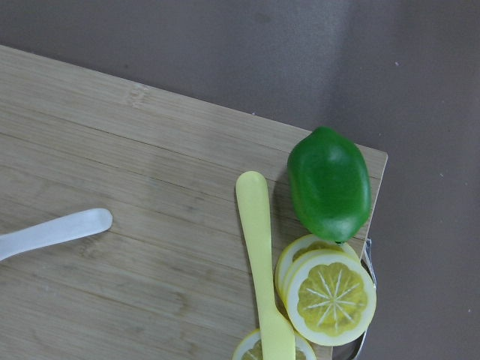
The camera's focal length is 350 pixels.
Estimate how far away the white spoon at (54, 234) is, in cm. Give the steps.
Actual size ≈ 1.6 cm
Opposite edges: (51, 220), (57, 243)
Size in the image = √((57 - 51)² + (243 - 220)²) = 24 px
Depth = focal length × actual size / size in the image = 350 × 1.6 / 24 = 23.3 cm
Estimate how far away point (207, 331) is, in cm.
24.3
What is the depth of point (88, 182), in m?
0.253
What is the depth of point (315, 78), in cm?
27.1
